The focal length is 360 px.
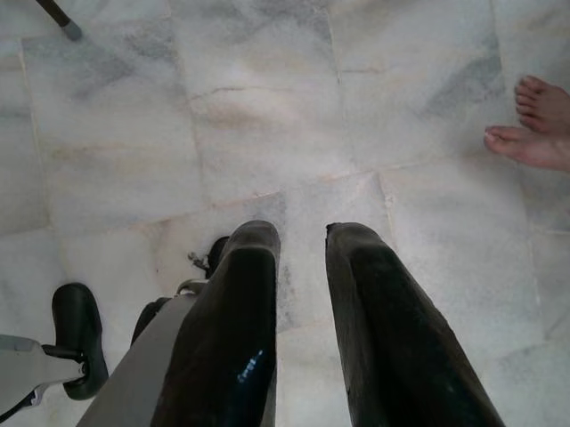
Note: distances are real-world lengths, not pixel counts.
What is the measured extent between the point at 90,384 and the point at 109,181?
0.352 metres

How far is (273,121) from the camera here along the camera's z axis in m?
0.659

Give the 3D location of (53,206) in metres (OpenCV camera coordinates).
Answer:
(-0.415, -0.007, 0.637)

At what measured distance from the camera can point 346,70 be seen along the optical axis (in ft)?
2.193

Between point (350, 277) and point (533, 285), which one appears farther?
point (533, 285)

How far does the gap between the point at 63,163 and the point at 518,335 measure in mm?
920

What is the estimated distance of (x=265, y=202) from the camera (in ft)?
2.166

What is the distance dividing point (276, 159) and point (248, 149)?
0.053m

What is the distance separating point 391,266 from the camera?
2.69 inches

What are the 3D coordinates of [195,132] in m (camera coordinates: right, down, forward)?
(-0.165, -0.143, 0.652)

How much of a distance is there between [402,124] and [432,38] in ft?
0.591

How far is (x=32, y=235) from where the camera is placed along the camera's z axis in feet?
2.084

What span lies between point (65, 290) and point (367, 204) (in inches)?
21.99

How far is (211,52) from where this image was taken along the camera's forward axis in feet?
2.137

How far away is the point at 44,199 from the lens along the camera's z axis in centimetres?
63.6

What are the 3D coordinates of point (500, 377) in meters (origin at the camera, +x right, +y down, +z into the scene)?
(0.422, 0.330, 0.707)

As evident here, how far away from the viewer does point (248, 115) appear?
65.6cm

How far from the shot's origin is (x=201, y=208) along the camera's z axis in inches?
25.67

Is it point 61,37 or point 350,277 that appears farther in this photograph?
point 61,37

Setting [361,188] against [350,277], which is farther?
[361,188]

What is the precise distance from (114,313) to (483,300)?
696mm
